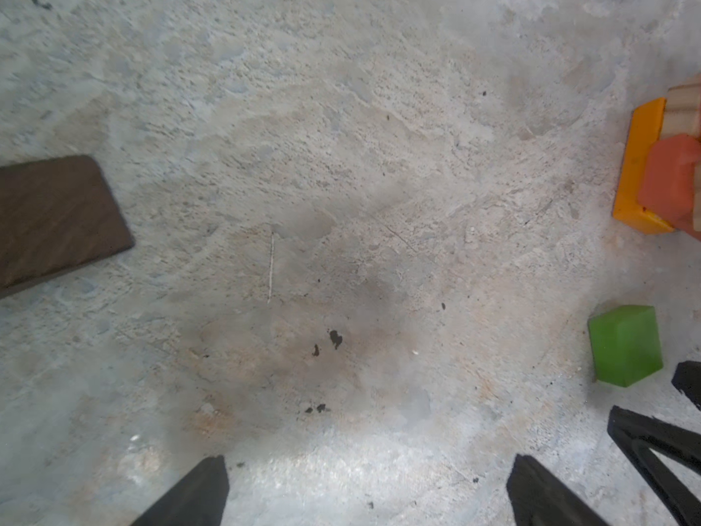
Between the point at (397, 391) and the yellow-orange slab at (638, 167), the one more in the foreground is the point at (397, 391).
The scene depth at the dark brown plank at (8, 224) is 9.8 centimeters.
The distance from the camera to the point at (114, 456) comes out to 11.2 centimeters.
